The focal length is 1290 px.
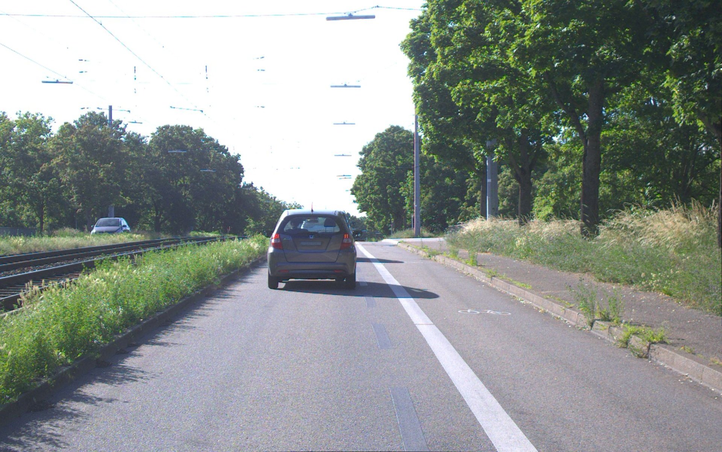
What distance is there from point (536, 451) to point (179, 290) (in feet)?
36.6

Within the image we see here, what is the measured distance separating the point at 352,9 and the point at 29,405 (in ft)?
111

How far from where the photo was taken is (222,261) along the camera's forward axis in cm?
2562

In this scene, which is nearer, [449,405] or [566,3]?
[449,405]

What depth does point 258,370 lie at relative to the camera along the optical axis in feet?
38.7

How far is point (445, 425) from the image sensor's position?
29.4 ft

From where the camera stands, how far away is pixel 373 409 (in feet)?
31.7

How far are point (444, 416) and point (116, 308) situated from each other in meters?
5.73

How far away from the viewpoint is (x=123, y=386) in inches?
422

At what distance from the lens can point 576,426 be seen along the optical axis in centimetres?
907

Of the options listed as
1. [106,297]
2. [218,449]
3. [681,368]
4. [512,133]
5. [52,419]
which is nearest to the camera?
[218,449]

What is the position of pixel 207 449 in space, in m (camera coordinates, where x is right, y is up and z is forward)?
(-0.94, -1.40, 7.96)

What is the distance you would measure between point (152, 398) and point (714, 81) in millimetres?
10721

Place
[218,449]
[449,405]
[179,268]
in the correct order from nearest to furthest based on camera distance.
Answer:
[218,449] < [449,405] < [179,268]

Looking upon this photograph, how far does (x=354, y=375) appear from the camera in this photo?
11511 millimetres

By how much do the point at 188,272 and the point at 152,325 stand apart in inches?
190

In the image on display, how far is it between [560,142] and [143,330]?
3002 centimetres

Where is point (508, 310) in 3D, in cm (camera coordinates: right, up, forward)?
(225, -133, 1934)

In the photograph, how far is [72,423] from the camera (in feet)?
29.4

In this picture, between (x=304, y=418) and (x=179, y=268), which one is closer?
(x=304, y=418)

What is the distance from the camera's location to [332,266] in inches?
912

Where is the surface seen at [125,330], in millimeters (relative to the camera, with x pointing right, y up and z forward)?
(-2536, -1176, 13995)

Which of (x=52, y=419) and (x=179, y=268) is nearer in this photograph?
(x=52, y=419)
